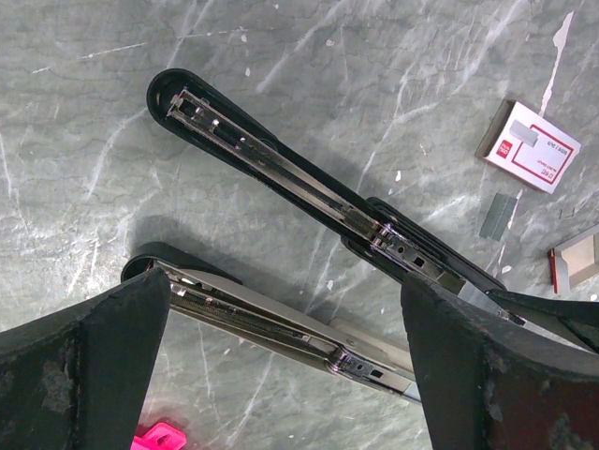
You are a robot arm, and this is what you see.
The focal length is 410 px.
Estimate the camera's range to the spot at pixel <157, 365>.
=> The camera is separated from the spot at pixel <157, 365> by 0.253 m.
Estimate the camera's range to the spot at pixel <321, 92>.
=> The camera is separated from the spot at pixel <321, 92> by 0.222 m.
Estimate the camera's range to the spot at pixel <311, 294>.
=> The camera is separated from the spot at pixel <311, 294> by 0.266 m.
Estimate the camera's range to the spot at pixel <87, 39>.
=> The camera is separated from the spot at pixel <87, 39> by 0.184 m.
